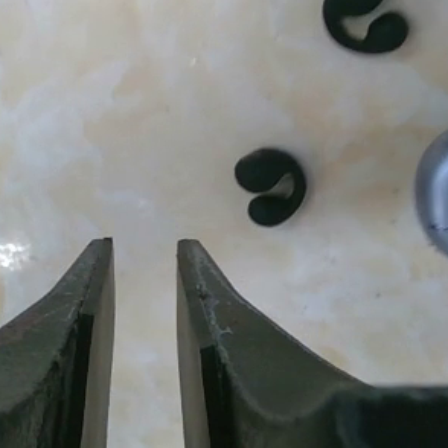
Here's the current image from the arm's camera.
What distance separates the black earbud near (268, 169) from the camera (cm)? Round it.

roughly 22 cm

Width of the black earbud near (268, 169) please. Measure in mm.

roughly 18 mm

